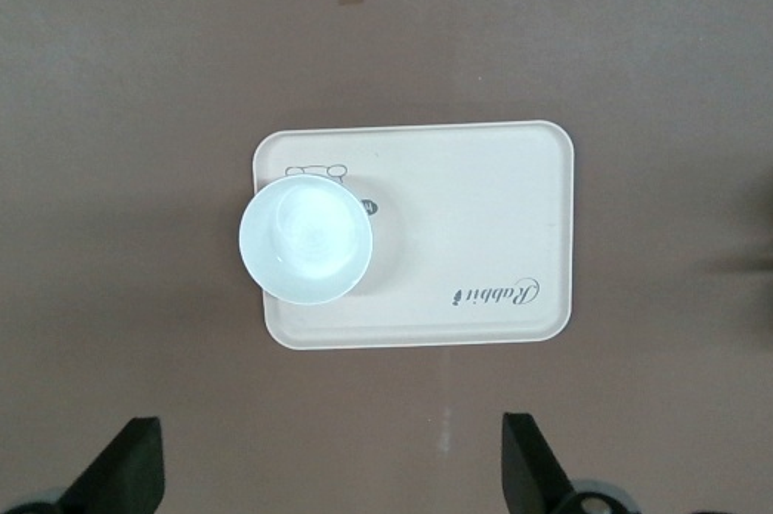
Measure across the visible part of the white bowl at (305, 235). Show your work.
Real size: about 11.8 cm
Opposite edges: (240, 239), (371, 239)
Size in the image = 371 - 240 = 131 px
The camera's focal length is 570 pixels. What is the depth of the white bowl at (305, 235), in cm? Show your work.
Depth = focal length * real size / size in the image = 570 * 11.8 / 131 = 51.3 cm
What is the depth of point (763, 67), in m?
0.53
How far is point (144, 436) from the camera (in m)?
0.14
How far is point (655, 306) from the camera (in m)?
0.58
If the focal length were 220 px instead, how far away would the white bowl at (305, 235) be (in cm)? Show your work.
Depth = focal length * real size / size in the image = 220 * 11.8 / 131 = 19.8 cm
